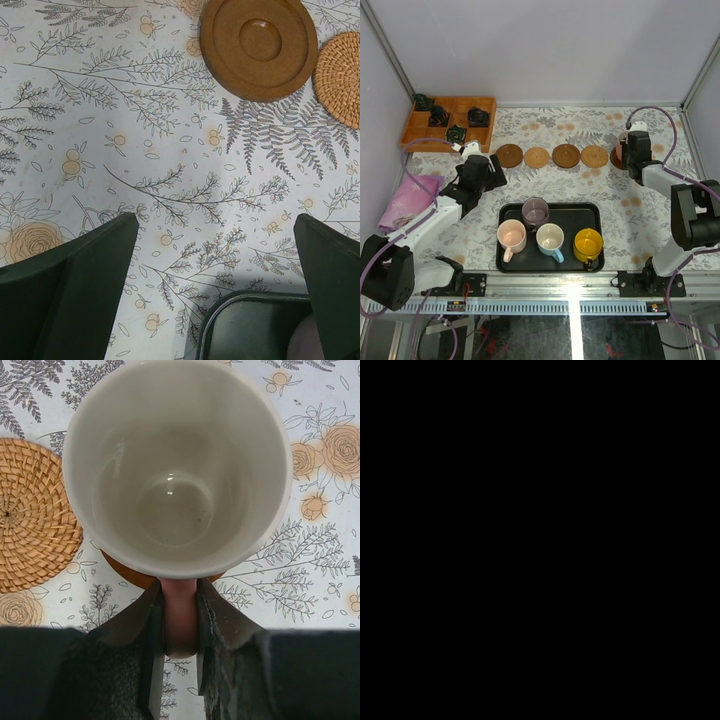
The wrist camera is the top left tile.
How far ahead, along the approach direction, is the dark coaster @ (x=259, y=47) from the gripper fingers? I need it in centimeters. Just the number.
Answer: 18.0
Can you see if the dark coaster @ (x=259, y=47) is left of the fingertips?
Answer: No.
